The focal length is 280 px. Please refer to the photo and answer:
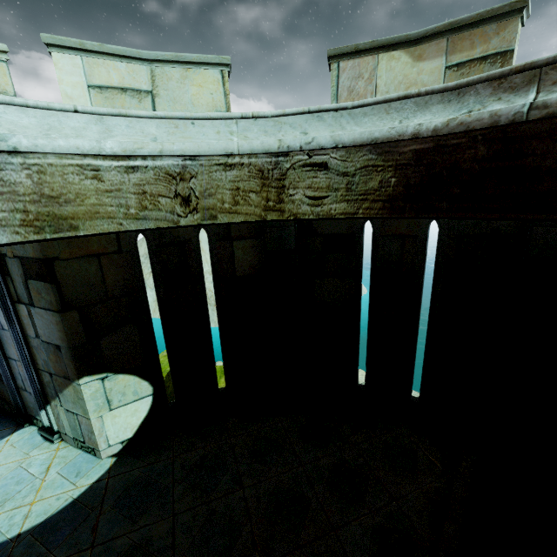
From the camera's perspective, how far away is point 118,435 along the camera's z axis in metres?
4.64

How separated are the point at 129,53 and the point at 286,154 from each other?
340cm

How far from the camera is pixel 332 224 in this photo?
14.8ft

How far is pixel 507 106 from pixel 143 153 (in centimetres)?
179

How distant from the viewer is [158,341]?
37.3 meters

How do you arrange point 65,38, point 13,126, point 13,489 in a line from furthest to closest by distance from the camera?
1. point 13,489
2. point 65,38
3. point 13,126

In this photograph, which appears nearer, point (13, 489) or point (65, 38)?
point (65, 38)

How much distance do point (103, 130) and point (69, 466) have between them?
5.41m

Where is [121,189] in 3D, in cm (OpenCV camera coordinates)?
(-90, -51, 159)

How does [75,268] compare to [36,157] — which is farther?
[75,268]

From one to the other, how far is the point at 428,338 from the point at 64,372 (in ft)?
18.6

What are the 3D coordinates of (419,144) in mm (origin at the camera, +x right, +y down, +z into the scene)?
(754, -713, 1485)

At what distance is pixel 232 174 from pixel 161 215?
51 cm

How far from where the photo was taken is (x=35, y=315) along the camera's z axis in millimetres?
4078

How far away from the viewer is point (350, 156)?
1.66 meters

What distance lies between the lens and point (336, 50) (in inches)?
149

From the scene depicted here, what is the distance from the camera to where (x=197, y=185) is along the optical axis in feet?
5.73

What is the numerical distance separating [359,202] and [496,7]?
3.40 metres

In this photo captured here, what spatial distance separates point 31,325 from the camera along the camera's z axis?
4.21m

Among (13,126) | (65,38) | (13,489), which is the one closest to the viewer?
(13,126)

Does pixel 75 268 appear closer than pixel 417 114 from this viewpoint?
No

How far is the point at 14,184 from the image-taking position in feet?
4.31

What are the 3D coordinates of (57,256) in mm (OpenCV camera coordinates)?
(-2927, -293, 3680)
